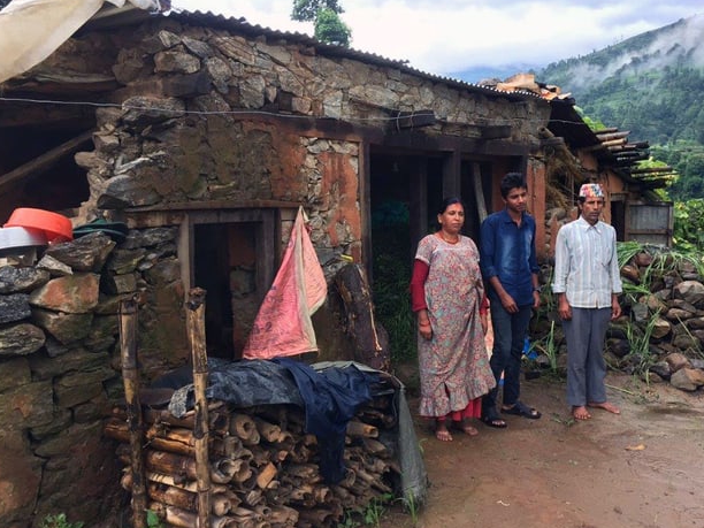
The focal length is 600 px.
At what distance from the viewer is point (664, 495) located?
12.2 ft

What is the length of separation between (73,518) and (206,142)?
2.35 meters

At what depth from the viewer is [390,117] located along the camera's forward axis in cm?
551

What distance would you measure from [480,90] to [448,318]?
10.3ft

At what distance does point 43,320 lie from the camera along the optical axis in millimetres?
3011

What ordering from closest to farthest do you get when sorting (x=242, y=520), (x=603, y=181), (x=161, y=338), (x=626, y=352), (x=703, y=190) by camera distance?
(x=242, y=520), (x=161, y=338), (x=626, y=352), (x=603, y=181), (x=703, y=190)

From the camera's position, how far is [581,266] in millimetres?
4817

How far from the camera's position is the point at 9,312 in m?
2.86

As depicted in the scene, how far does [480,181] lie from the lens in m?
7.27

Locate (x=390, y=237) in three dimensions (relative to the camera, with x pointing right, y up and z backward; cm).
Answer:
(52, 36, -811)

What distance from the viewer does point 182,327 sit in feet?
12.5

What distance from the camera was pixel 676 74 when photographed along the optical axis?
38330 mm

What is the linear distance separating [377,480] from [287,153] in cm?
245

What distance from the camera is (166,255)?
3.79 meters

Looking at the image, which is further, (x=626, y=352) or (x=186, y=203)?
(x=626, y=352)

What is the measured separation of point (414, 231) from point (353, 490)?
131 inches

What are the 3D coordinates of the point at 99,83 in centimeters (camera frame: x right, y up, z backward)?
(-162, 116, -388)

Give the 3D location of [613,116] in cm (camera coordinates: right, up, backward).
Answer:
(1486, 836, -3419)

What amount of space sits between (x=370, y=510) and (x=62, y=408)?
1.77 metres

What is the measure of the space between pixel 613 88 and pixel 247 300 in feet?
140

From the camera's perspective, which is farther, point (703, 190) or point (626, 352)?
point (703, 190)

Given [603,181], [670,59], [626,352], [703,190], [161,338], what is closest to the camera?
[161,338]

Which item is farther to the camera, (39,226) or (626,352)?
(626,352)
